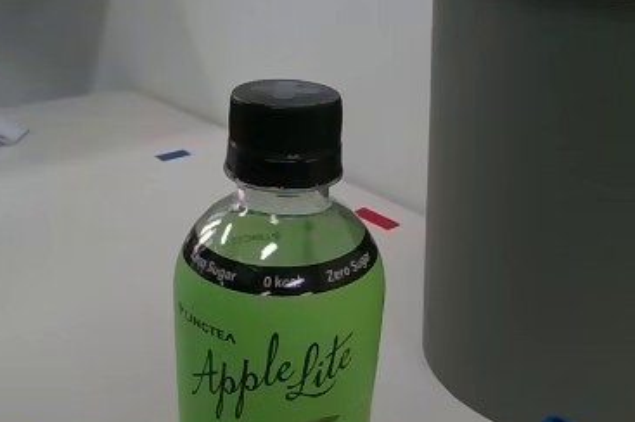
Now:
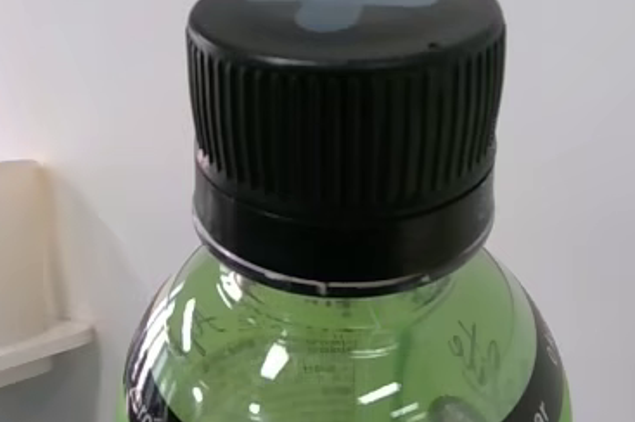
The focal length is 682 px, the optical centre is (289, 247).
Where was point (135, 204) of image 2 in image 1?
out of view
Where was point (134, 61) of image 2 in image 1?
out of view
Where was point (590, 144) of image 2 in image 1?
out of view
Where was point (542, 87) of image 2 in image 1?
out of view
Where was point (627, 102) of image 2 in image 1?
out of view
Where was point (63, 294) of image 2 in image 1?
out of view
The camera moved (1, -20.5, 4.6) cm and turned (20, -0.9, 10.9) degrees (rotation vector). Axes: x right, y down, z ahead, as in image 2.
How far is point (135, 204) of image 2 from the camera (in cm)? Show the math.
Match in image 1: out of view, so can't triangulate
Depth by eye: about 74.3 cm
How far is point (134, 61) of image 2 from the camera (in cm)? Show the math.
Match in image 1: out of view, so can't triangulate
Depth by eye: about 68.3 cm
